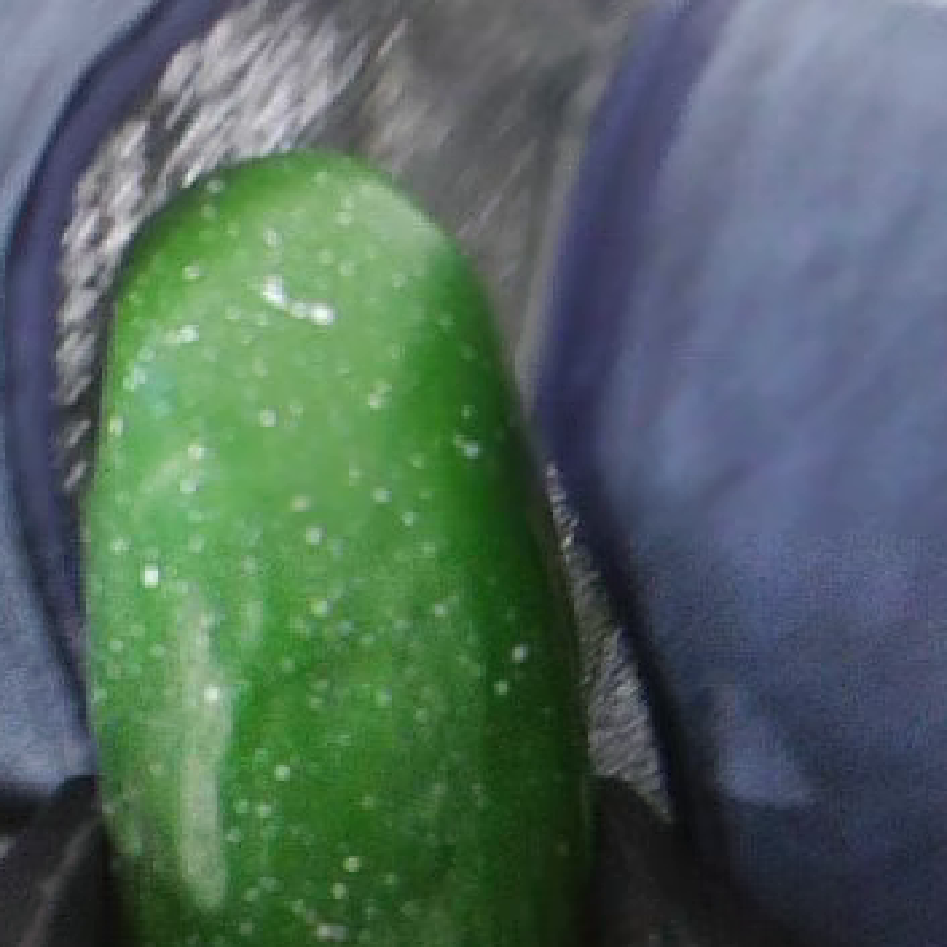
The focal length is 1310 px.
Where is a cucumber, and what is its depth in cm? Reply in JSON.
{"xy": [333, 680], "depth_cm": 8.8}
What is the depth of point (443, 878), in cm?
8.8
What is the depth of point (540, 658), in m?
0.094
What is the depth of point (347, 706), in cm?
8.8
